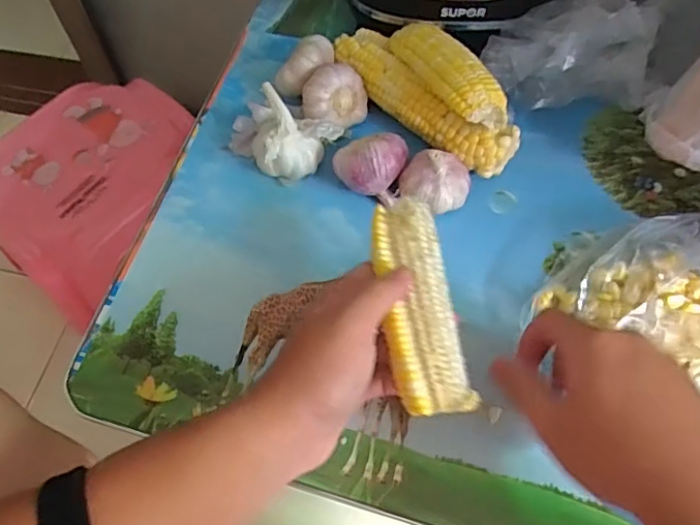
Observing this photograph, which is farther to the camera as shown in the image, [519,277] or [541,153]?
[541,153]

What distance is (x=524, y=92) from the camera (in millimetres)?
507

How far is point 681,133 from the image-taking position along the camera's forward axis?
0.423 meters

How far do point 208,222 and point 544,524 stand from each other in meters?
0.312

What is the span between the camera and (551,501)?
1.190 ft

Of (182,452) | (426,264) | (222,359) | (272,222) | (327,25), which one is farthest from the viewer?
(327,25)

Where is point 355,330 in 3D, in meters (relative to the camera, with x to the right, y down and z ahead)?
(0.002, 0.035, 0.305)

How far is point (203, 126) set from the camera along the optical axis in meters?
0.520

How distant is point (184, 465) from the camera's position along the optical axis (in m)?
0.271

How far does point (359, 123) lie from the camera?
505 millimetres

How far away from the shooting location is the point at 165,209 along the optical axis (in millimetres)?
467

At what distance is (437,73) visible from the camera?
429mm

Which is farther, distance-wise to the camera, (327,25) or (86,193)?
(86,193)

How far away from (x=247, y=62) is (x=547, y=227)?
0.999 ft

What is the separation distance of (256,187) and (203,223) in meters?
0.054

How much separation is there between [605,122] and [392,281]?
291 millimetres

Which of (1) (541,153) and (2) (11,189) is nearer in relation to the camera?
(1) (541,153)

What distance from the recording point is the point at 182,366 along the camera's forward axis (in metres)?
0.405

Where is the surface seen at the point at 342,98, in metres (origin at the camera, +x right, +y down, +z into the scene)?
(-0.006, -0.132, 0.476)

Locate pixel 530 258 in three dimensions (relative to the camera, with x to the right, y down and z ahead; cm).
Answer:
(13.3, -0.3, 44.6)

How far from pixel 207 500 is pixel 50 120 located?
769 millimetres

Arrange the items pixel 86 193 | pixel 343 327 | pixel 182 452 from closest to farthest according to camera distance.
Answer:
pixel 182 452 → pixel 343 327 → pixel 86 193

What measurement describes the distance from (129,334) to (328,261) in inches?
6.13
